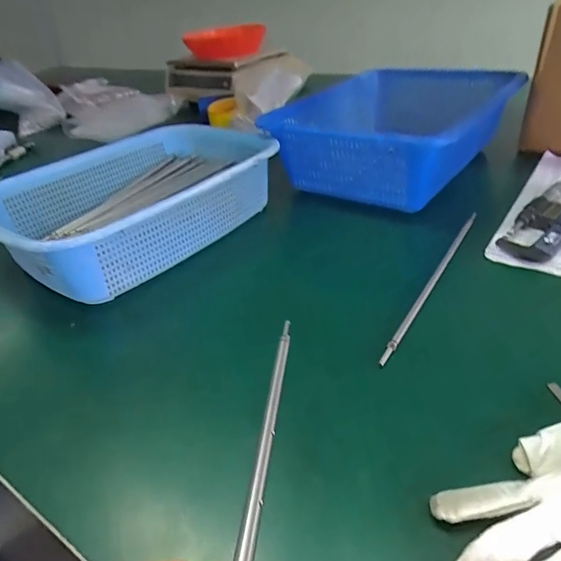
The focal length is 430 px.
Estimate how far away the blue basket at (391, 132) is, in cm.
62.3
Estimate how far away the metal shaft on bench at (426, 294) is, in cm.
41.8
